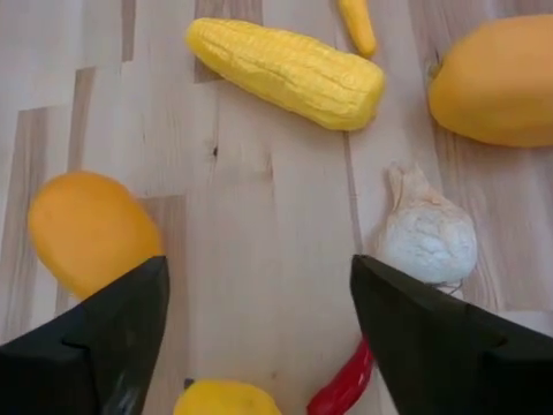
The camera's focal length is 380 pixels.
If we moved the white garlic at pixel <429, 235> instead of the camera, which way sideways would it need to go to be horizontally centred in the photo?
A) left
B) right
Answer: A
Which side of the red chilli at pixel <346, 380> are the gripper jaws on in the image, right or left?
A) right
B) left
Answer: B
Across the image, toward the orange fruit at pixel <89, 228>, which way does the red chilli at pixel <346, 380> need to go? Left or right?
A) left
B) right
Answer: A
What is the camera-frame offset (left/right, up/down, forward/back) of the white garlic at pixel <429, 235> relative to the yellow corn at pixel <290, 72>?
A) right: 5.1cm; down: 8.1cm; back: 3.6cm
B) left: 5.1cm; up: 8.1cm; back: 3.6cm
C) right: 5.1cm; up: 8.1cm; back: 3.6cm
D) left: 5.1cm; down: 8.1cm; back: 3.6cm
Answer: A
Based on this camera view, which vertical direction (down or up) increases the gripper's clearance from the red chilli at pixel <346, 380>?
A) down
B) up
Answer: B
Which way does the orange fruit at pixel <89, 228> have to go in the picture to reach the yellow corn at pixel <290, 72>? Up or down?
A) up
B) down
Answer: A
